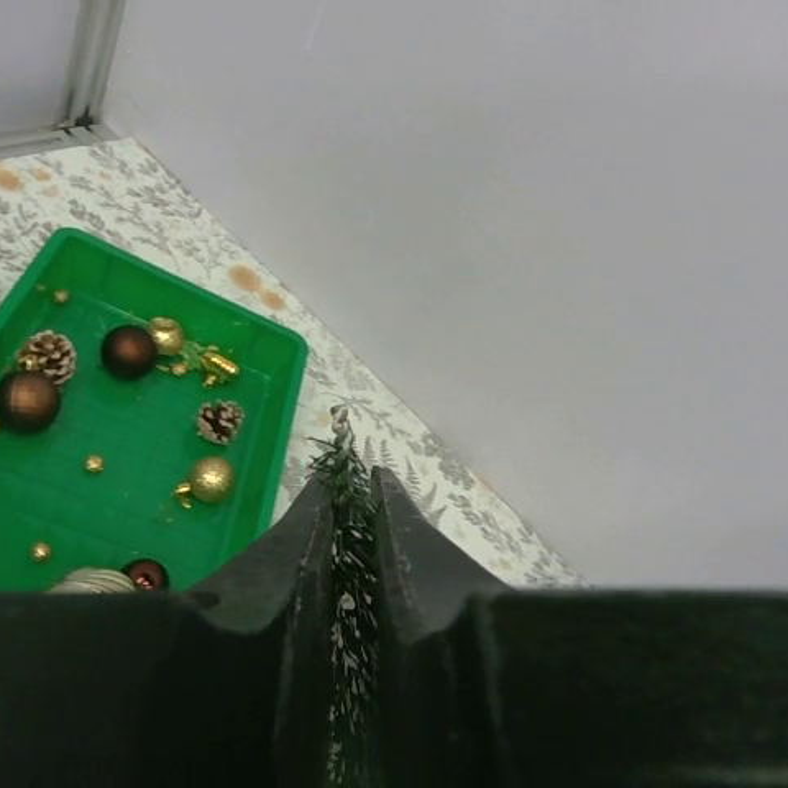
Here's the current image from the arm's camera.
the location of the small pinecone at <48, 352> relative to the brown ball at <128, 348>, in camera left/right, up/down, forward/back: 48 mm left, 6 mm down and 42 mm back
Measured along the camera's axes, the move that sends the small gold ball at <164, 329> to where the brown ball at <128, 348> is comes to 19 mm left, 21 mm down and 39 mm back.
